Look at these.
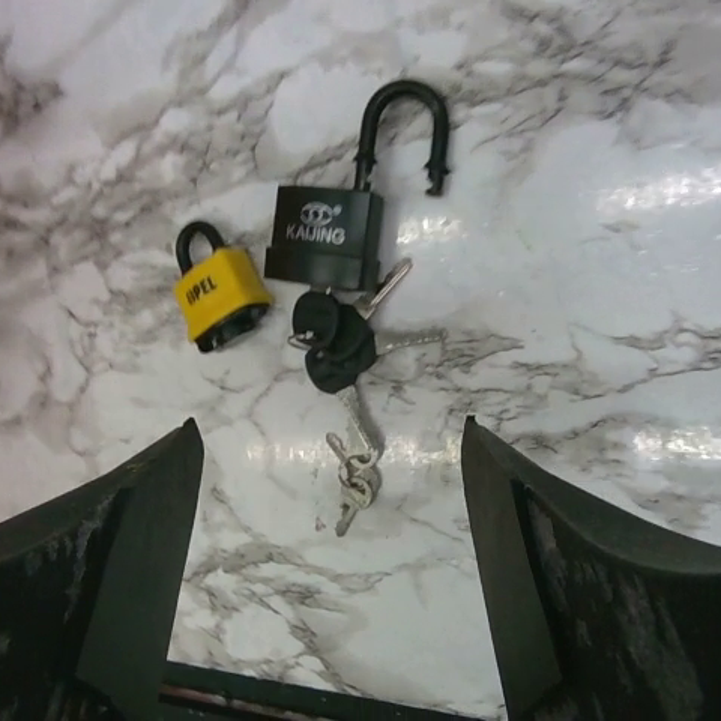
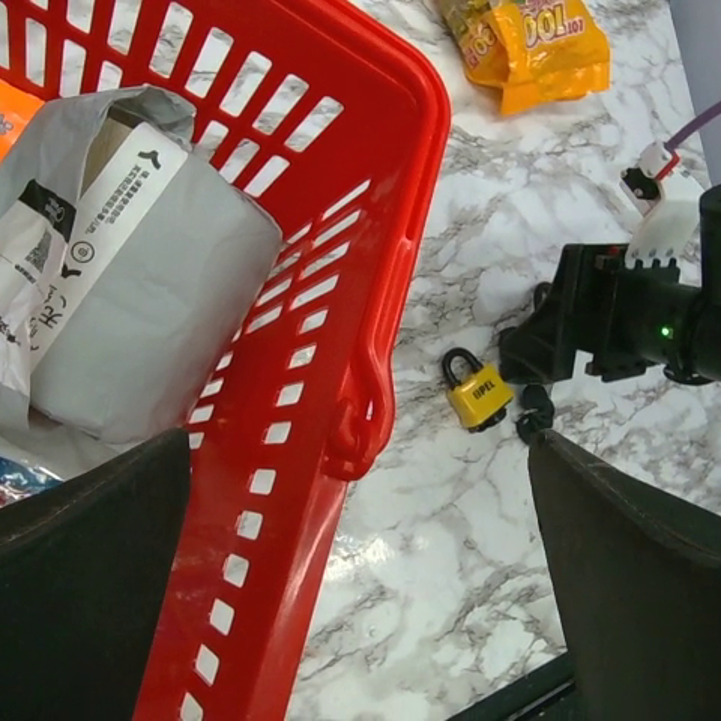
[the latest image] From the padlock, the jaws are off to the left as seen in the photo.
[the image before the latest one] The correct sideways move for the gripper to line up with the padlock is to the left.
